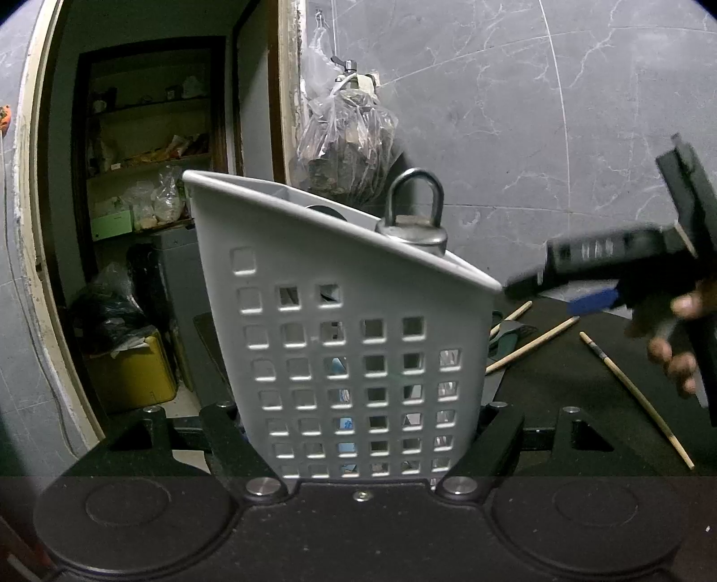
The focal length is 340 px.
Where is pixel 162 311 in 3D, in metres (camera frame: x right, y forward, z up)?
(-0.962, 1.411, -0.014)

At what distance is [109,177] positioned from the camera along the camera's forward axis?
139.0 centimetres

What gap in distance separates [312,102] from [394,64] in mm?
236

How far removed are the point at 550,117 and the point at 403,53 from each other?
15.11 inches

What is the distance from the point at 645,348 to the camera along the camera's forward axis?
0.987 ft

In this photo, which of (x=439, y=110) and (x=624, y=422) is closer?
(x=624, y=422)

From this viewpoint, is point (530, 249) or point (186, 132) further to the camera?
point (186, 132)

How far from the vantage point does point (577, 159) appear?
395 mm

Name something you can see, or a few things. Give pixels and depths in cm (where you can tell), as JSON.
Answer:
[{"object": "dark band", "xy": [597, 348]}, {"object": "white perforated utensil holder", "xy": [341, 287]}, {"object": "plastic bag", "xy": [345, 130], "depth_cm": 56.2}]

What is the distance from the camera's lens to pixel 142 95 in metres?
1.36

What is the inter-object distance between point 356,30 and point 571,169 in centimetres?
68.7

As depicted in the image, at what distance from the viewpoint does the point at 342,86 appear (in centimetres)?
64.0

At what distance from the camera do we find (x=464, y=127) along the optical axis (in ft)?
1.79

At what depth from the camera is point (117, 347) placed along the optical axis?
1.27 metres

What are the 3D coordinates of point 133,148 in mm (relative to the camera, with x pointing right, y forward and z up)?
(-1325, 1436, 929)

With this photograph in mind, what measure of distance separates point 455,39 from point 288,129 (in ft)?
1.65

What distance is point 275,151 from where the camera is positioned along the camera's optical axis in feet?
2.89

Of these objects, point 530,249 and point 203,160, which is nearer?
point 530,249
